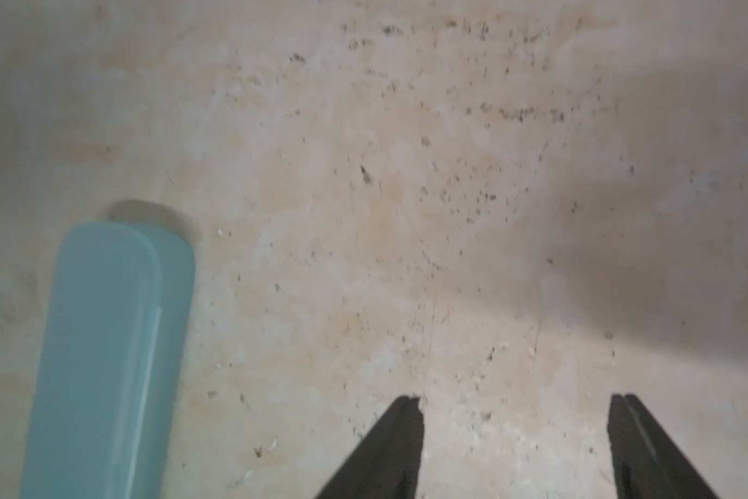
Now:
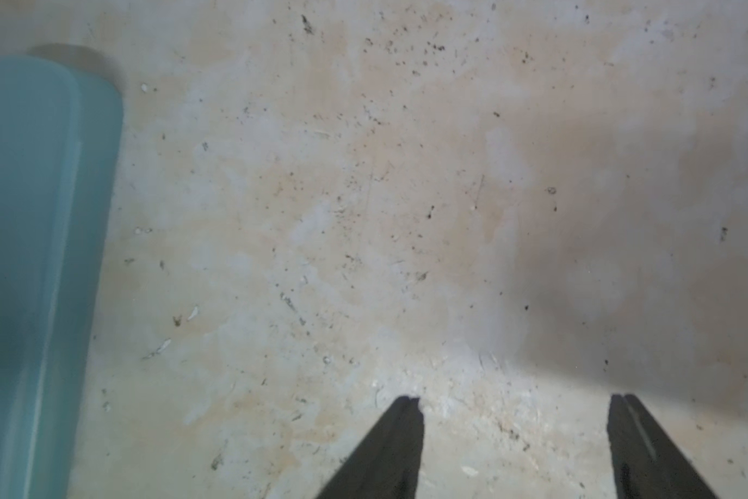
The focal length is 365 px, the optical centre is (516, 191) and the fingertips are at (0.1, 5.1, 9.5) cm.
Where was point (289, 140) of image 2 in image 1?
[354, 282]
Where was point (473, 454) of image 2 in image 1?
out of view
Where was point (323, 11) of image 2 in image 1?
[380, 162]
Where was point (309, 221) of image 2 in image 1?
[377, 359]
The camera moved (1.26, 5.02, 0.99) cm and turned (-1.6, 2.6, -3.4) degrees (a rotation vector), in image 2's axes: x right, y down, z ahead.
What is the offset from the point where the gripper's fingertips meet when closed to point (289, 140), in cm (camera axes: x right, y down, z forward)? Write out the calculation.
Match in image 1: (354, 282)
Lens distortion: small, but non-square pixels can throw off triangulation
Estimated depth ~ 15.6 cm
Right of the camera = (x - centre x) * depth / focal length = (289 - 516) * 15.6 / 365 = -9.7 cm
Down from the camera = (y - centre y) * depth / focal length = (140 - 191) * 15.6 / 365 = -2.2 cm
Offset = (right, down, depth) - fingertips = (-9.7, -2.2, 15.6) - (0.1, 5.1, 9.5) = (-9.8, -7.3, 6.1) cm
Between the fingers? no
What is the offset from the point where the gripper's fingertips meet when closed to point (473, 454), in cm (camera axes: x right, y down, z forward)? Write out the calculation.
Match in image 1: out of view, so can't triangulate
Estimated depth ~ 13.6 cm
Right of the camera ~ -1.6 cm
Down from the camera ~ 9.1 cm
Offset = (right, down, depth) - fingertips = (-1.6, 9.1, 13.6) - (0.1, 5.1, 9.5) = (-1.7, 4.0, 4.1) cm
Between the fingers? no
